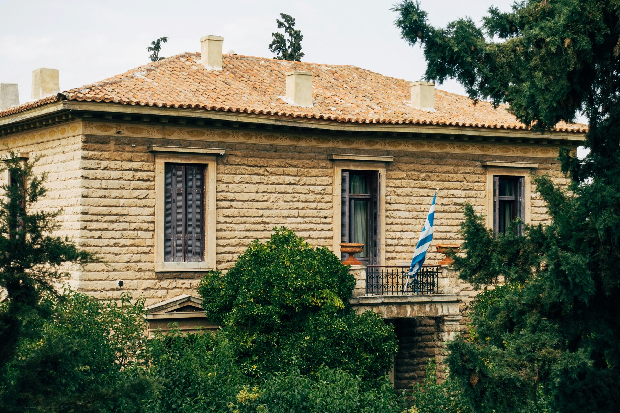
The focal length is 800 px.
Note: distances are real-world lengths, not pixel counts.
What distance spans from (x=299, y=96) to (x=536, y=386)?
10894mm

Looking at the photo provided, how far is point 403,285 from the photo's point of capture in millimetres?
19519

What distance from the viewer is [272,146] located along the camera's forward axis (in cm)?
1913

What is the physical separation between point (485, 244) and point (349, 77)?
1232 centimetres

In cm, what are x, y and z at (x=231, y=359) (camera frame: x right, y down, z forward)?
(-151, 297, 1548)

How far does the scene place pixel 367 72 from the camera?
24.1 metres

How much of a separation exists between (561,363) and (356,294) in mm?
8344

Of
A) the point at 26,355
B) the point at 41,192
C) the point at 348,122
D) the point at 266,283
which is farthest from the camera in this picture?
the point at 348,122

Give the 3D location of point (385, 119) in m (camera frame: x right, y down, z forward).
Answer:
(1.87, -2.15, 19.74)

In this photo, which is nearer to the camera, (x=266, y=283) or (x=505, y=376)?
(x=505, y=376)

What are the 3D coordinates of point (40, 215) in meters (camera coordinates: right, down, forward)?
(-3.19, 0.10, 9.49)

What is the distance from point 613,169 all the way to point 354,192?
969 cm

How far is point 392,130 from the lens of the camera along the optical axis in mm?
19989

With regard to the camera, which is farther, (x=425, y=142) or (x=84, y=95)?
(x=425, y=142)

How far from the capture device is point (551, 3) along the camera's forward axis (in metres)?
11.7

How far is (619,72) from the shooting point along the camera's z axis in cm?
1194

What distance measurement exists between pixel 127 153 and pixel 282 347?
5425 millimetres

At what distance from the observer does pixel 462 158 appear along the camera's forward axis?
2140cm

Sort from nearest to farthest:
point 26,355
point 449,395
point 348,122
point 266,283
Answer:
point 26,355 → point 449,395 → point 266,283 → point 348,122

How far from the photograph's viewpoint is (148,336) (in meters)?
17.5

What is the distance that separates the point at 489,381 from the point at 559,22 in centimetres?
497

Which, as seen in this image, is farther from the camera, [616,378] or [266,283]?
[266,283]

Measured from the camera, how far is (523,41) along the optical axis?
39.2 ft
